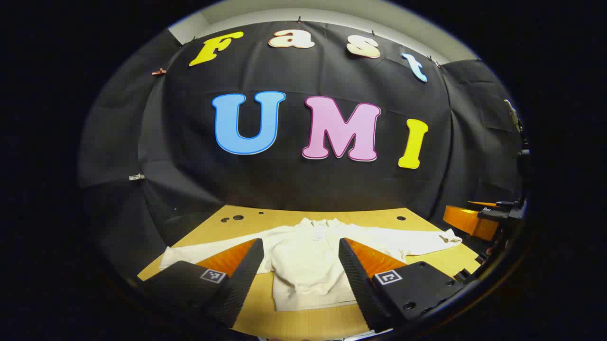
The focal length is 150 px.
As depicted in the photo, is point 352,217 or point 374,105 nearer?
point 374,105

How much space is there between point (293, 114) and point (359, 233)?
0.62 metres

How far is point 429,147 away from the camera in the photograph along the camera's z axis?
61.9cm

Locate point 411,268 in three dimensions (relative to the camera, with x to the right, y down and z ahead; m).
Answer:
(0.070, 0.069, 0.060)

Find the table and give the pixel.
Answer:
[294,322]

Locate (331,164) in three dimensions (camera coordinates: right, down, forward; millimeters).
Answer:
(127, -51, 666)

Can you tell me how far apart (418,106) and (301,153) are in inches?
27.40

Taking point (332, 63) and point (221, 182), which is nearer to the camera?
point (332, 63)

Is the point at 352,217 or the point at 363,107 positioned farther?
the point at 352,217

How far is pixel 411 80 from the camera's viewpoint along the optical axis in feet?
1.65

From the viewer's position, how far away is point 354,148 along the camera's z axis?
63.3cm

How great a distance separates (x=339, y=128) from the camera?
601mm

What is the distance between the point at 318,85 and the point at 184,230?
3.556ft

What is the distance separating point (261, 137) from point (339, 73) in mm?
484

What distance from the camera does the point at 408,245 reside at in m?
0.41

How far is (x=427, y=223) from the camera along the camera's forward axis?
1.827 ft

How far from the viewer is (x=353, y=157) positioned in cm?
64.9

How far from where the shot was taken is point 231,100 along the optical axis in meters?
0.54

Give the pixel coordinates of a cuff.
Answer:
(450, 237)
